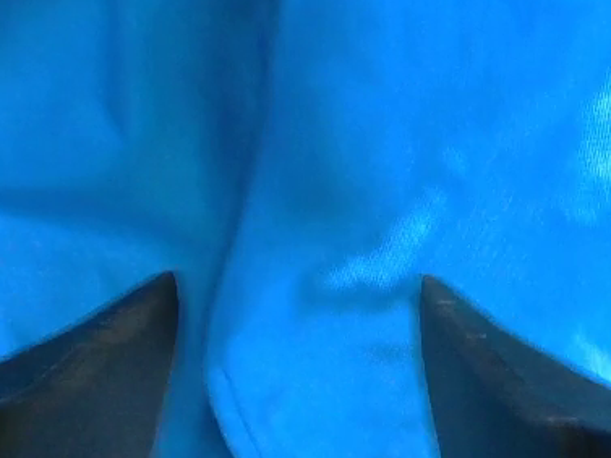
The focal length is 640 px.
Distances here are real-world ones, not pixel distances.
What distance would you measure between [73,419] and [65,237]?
0.327ft

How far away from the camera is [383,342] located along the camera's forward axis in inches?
6.87

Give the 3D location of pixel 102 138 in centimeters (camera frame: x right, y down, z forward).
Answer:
(-5.0, -2.3, 15.9)

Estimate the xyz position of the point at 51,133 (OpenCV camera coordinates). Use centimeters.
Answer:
(-6.4, -2.4, 16.0)

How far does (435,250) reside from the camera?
16.8cm

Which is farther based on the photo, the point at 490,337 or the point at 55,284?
the point at 55,284

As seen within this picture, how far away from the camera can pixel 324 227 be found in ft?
0.54

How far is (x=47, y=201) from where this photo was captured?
0.17m

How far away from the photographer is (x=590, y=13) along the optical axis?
0.15m

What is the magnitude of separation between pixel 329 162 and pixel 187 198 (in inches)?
1.55

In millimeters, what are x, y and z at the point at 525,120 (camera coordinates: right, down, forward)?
(56, -28, 160)

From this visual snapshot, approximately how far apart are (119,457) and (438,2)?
0.12m

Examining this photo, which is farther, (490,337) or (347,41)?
(347,41)

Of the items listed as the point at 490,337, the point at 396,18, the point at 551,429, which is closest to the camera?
the point at 551,429

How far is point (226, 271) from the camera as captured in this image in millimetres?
172

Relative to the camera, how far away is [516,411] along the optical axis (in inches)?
2.85

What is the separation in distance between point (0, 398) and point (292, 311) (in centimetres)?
9.8

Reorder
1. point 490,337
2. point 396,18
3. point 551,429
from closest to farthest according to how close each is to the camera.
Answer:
point 551,429 → point 490,337 → point 396,18

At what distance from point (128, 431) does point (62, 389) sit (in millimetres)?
28

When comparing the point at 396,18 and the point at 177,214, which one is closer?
the point at 396,18

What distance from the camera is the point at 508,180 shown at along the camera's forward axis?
0.17 m

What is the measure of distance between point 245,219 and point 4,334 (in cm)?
7.2

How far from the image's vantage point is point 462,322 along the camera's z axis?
0.11 meters
